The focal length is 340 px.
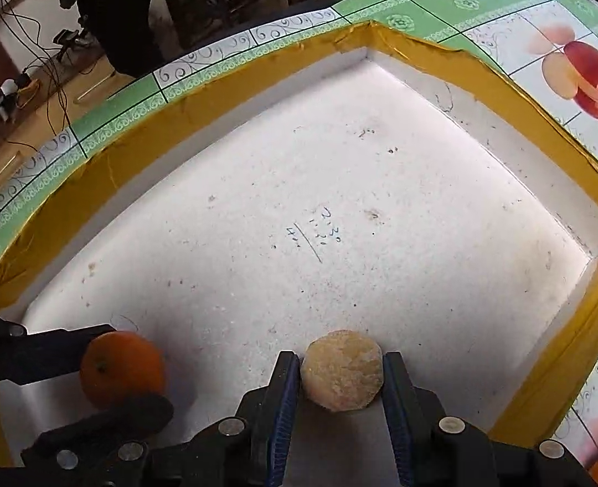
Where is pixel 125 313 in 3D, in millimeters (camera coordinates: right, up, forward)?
(-80, -30, 140)

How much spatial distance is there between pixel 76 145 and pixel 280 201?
132 mm

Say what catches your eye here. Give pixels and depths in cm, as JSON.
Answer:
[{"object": "tan fruit", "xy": [341, 376], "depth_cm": 10.8}]

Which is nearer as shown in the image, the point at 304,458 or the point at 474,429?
the point at 474,429

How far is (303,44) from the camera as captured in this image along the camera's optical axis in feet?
0.518

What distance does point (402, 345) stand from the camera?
12.4 centimetres

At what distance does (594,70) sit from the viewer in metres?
0.164

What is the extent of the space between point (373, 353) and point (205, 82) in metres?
0.138

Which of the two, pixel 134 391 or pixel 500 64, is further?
pixel 500 64

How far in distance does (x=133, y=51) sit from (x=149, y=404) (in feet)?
4.576

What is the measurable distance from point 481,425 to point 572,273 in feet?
0.290

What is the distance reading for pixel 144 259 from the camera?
0.493 feet

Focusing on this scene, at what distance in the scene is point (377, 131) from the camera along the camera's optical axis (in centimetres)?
16.8

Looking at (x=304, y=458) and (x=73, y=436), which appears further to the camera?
(x=304, y=458)

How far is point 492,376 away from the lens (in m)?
0.114

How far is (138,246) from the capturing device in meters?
0.153

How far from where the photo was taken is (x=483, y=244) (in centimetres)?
13.8

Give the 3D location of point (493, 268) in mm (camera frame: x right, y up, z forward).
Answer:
(85, -10, 133)
